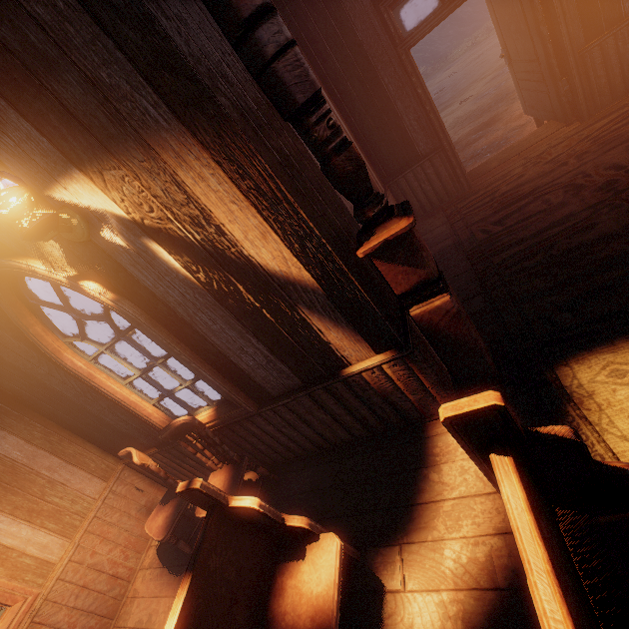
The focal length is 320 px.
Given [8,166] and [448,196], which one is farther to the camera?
[448,196]

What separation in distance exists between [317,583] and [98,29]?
3.04 meters

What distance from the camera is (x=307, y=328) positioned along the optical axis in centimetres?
234

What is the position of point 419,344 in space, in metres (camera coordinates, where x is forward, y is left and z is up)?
(2.51, -0.83, -0.24)

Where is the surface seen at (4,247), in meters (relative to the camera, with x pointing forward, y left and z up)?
(2.25, 2.18, 0.47)

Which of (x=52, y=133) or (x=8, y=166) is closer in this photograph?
(x=52, y=133)

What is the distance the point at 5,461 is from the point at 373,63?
6560 millimetres

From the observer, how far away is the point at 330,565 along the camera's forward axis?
1882 mm

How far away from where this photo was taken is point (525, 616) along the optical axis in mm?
1623

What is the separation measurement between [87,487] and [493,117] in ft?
42.0

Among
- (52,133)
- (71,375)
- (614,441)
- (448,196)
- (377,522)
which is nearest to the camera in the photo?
(52,133)

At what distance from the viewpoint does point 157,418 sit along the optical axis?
3.26m

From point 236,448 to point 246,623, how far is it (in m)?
1.73

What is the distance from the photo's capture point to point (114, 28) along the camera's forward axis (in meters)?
1.42

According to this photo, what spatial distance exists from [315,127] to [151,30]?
2.66 feet

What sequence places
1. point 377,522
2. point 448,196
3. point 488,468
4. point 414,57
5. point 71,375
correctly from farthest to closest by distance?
point 414,57 → point 448,196 → point 71,375 → point 377,522 → point 488,468

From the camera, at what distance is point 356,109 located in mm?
4848

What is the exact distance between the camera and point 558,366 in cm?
236

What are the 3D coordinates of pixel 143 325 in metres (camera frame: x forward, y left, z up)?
(2.43, 1.30, -0.09)

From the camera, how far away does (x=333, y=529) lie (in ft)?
8.51

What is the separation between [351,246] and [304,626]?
2.30 metres

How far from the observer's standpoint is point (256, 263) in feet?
6.74

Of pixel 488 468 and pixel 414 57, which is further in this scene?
pixel 414 57
